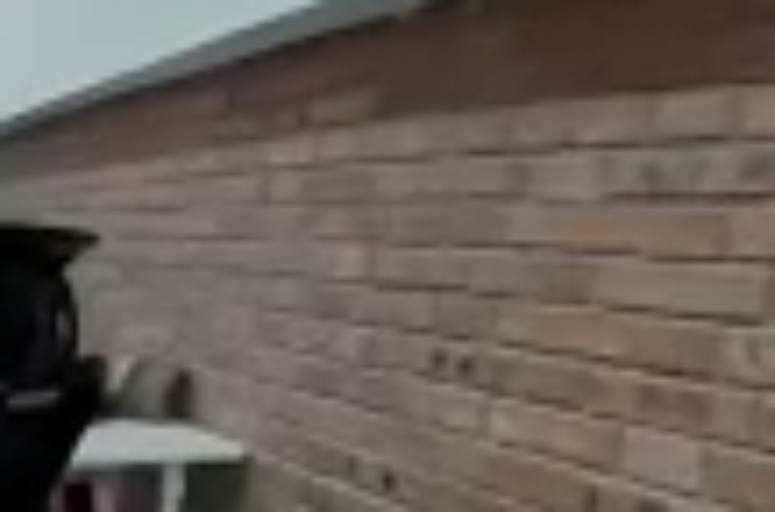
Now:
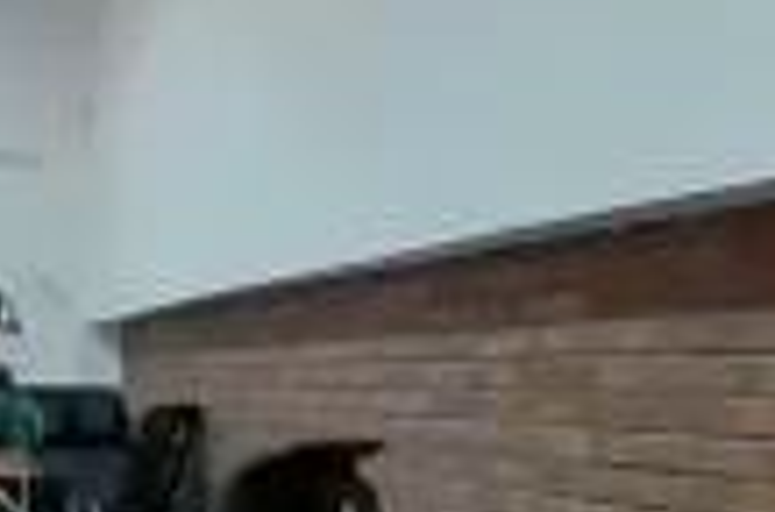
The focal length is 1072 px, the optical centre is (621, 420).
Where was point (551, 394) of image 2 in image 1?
[331, 206]
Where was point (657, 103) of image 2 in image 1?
out of view
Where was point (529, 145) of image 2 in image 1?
out of view
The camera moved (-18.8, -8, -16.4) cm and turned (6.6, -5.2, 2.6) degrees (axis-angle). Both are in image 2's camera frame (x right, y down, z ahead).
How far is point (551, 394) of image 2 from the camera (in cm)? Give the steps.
In image 1: (331, 206)
Lens distortion: too large to triangulate
Estimated depth ≈ 183.8 cm
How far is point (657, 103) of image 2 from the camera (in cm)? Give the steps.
In image 1: out of view, so can't triangulate
Estimated depth ≈ 143.0 cm
